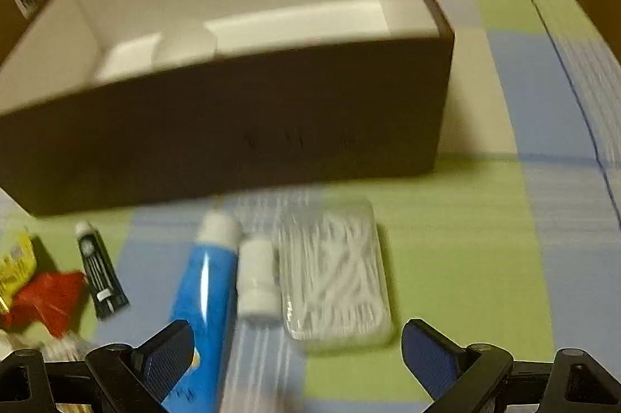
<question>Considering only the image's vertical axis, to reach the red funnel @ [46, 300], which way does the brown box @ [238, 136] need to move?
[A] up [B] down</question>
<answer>[B] down</answer>
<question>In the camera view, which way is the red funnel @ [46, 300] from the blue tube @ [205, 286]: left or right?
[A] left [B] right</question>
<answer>[A] left</answer>
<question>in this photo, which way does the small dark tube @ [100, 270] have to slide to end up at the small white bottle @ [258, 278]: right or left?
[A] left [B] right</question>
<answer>[B] right</answer>
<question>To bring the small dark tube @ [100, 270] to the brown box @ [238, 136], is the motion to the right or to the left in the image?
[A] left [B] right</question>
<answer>[B] right</answer>
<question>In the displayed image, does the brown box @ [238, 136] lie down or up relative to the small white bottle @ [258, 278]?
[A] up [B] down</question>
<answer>[A] up</answer>
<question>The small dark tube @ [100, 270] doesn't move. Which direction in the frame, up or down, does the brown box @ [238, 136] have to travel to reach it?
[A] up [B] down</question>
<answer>[B] down</answer>
